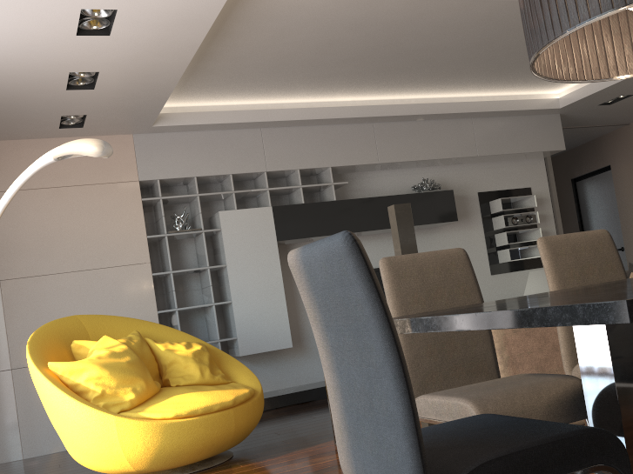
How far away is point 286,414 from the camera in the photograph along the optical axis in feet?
20.2

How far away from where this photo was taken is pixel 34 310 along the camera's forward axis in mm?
6116

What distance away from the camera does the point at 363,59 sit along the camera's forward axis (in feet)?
19.9

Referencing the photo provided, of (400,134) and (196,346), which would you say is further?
(400,134)

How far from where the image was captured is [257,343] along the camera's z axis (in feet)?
22.0

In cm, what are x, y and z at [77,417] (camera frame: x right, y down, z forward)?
(-124, 93, 398)

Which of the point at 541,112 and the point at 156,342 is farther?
the point at 541,112

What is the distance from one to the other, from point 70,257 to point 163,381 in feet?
6.11

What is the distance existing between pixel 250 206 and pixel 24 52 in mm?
3061

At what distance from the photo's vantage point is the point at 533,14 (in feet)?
6.76

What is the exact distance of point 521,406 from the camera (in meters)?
2.23

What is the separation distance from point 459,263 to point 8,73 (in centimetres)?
327

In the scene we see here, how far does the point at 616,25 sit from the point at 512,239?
678 centimetres

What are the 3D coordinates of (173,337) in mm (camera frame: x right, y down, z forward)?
(-990, 697, 5345)

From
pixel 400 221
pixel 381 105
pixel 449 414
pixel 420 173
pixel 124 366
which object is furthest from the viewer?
pixel 420 173

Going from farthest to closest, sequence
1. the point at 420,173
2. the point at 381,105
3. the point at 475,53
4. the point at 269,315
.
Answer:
the point at 420,173 → the point at 381,105 → the point at 269,315 → the point at 475,53

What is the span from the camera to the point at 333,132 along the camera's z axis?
23.8 feet

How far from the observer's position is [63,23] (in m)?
4.15

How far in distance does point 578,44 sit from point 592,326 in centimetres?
77

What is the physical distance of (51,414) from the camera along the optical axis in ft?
13.6

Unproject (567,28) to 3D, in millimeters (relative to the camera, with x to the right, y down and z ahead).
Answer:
(632, -526, 1922)

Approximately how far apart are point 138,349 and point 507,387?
3031 mm

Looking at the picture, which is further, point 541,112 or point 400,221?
point 541,112
